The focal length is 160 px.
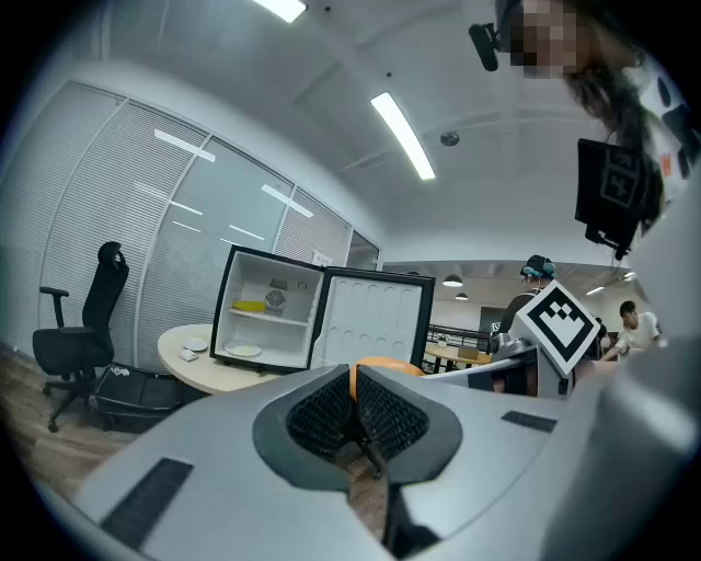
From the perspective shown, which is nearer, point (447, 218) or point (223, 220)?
point (223, 220)

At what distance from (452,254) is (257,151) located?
2970 millimetres

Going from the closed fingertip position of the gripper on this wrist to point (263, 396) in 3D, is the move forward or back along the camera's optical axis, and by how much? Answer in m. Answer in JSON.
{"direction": "back", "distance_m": 0.044}

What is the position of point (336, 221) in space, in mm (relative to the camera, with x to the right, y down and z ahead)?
(-216, -858, 2309)

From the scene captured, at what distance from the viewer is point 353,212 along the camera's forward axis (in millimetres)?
2530

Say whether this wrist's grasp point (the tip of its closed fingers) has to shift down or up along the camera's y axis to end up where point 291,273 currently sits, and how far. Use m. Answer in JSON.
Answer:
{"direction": "up", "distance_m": 0.090}

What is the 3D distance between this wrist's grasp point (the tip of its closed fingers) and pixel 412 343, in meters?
0.454

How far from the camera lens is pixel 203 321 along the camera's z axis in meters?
1.163

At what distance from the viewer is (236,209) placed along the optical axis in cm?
132.5

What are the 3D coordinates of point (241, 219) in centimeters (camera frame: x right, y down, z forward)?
(-106.7, -59.5, 137.6)

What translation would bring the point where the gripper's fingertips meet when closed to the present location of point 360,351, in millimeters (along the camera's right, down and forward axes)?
(24, 193, 443)

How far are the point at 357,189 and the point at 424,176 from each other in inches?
46.06

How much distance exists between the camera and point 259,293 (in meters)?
0.770

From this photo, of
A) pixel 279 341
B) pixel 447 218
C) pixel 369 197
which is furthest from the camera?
pixel 369 197

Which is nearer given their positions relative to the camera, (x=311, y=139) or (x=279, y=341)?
(x=279, y=341)

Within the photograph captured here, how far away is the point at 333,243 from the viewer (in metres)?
2.287

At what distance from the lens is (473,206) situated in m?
2.210

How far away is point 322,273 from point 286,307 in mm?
298

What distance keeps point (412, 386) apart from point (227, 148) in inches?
84.72

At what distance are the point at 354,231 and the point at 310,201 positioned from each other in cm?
89.1

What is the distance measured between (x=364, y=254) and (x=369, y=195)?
43.07 inches

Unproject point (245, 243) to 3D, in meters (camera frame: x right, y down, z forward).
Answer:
(-1.031, -0.363, 1.432)

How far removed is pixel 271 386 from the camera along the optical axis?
7.7cm

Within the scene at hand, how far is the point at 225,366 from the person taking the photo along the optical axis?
515mm

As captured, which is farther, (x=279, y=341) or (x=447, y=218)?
(x=447, y=218)

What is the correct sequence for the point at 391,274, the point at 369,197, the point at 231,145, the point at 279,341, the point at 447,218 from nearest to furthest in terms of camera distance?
the point at 391,274 < the point at 279,341 < the point at 231,145 < the point at 447,218 < the point at 369,197

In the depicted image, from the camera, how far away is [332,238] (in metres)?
2.264
